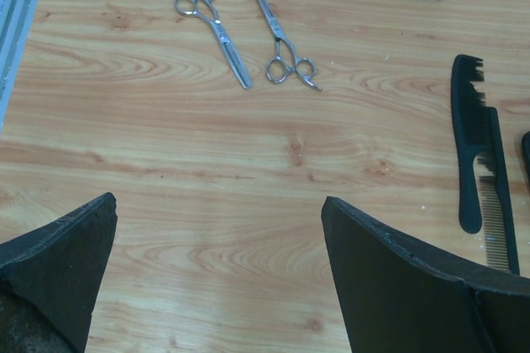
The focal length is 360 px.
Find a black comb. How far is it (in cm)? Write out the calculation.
Location: (476, 126)
Edges: (458, 168), (504, 162)
Size in pixels = √((504 - 458)² + (168 - 162)²) = 46 px
Real size ≈ 4.9 cm
Distance = focal length · real size / size in pixels = 360 · 4.9 / 46 = 38.3 cm
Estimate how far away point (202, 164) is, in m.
0.381
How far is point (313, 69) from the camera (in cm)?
41.1
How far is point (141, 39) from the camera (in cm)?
42.5
